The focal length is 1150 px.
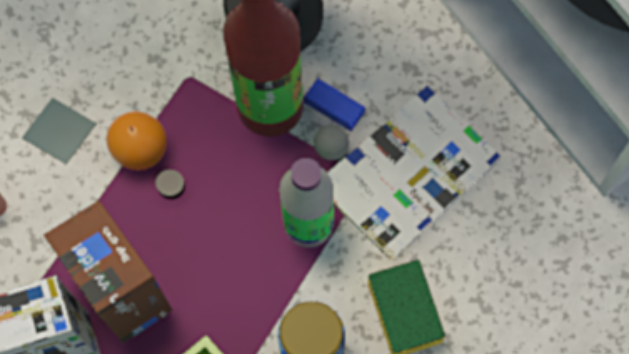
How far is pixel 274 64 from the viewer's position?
117.9 cm

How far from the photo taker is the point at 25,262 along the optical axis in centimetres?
130.8

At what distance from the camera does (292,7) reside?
1.336 m

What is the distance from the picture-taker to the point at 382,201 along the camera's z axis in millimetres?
1317

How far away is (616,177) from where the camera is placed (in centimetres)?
126.5

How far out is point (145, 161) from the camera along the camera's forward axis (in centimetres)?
130.3

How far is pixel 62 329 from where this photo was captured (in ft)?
3.689

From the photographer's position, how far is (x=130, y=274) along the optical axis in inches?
45.26

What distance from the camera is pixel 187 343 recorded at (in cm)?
127.4
